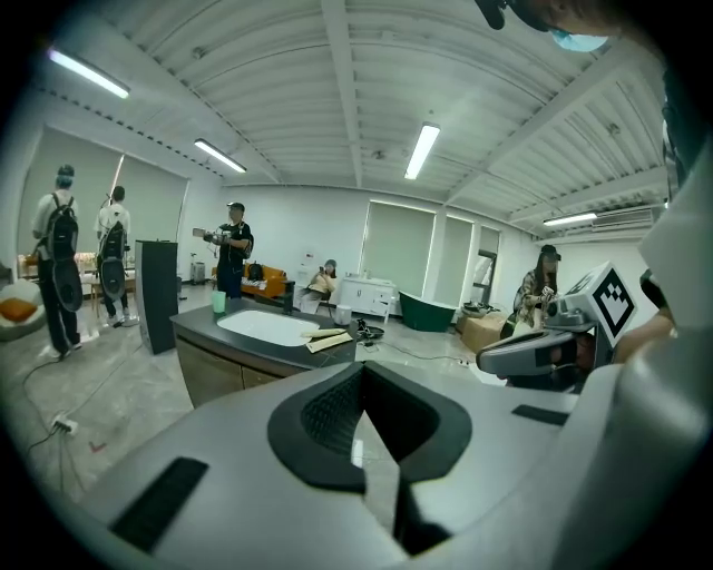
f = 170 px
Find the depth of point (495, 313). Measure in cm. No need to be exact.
~257 centimeters

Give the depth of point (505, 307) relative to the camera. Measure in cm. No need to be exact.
~340 centimeters

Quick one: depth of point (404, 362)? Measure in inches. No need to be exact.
~74 inches

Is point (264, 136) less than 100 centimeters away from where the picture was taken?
no

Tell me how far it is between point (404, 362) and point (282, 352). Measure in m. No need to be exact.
~1.75 meters

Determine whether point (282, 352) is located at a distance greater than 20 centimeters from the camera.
yes

